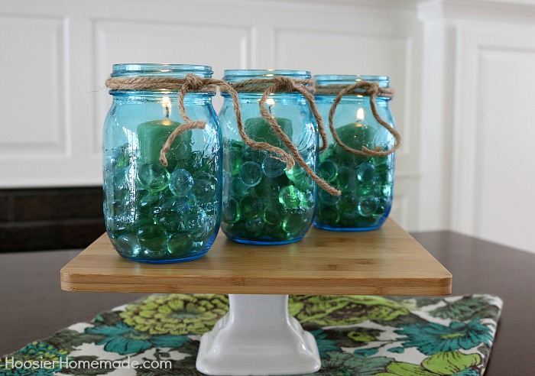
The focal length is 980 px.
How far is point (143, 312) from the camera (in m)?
0.802
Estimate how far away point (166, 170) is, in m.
0.630
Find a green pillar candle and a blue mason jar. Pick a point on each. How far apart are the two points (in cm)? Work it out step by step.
Green pillar candle: at (157, 140), depth: about 63.0 cm
Blue mason jar: at (151, 185), depth: about 63.0 cm
Gap in the image plane: about 2.9 cm
Depth gap = 63.0 - 63.0 = 0.0 cm
Straight-line distance = sqrt(gap in the image plane^2 + depth gap^2) = sqrt(2.9^2 + 0.0^2) = 2.9 cm
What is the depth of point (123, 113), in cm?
64.6
